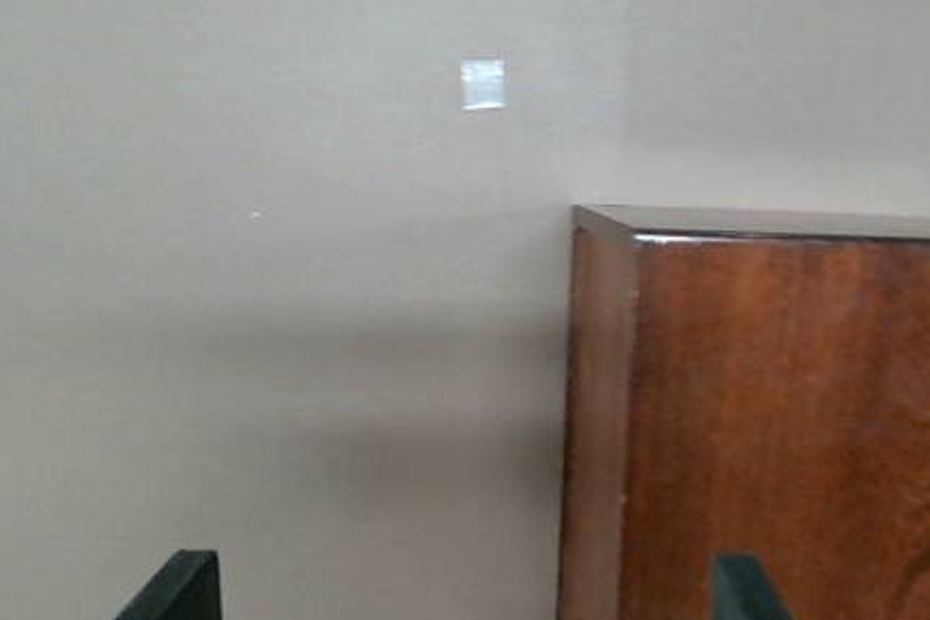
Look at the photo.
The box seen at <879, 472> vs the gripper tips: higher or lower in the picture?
higher
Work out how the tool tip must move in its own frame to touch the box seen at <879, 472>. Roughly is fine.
right by 16 centimetres, then down by 4 centimetres, then forward by 19 centimetres
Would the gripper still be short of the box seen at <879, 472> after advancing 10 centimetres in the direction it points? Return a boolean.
true
